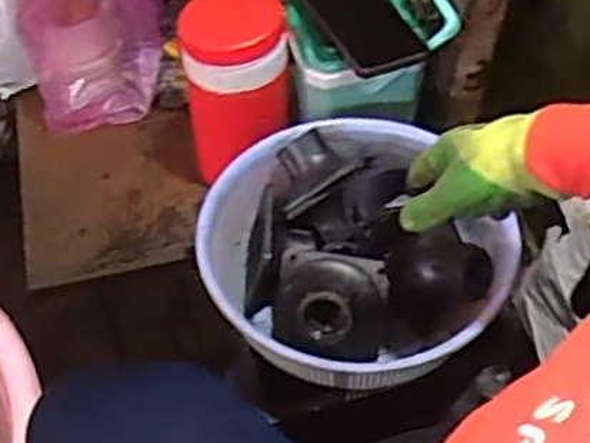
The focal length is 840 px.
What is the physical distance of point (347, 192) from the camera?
0.77m

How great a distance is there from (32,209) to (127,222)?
0.348ft

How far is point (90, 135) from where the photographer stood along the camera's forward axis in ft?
3.27

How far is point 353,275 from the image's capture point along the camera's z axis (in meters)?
0.72

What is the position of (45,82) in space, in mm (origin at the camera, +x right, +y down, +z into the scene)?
(-298, -166, 982)

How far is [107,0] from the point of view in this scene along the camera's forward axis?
3.113ft

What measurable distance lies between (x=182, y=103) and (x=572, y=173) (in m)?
0.58

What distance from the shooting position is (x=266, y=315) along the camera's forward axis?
0.76 m

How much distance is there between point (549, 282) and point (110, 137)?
57.8cm

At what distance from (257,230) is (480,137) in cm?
26.2

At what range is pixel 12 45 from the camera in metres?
0.99

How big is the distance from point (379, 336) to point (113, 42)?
1.642 feet

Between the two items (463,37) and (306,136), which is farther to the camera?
(463,37)

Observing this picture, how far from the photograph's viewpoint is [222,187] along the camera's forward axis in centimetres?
74.8

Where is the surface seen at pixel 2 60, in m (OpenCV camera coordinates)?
(-0.360, -0.198, 1.009)

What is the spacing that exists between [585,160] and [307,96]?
14.84 inches

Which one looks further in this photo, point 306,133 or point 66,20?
point 66,20

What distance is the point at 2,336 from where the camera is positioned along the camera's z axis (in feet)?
2.24

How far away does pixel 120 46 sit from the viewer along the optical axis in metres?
1.00

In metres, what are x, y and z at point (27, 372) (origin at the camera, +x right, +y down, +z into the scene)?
(-0.222, 0.125, 0.680)

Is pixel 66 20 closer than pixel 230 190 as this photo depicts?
No
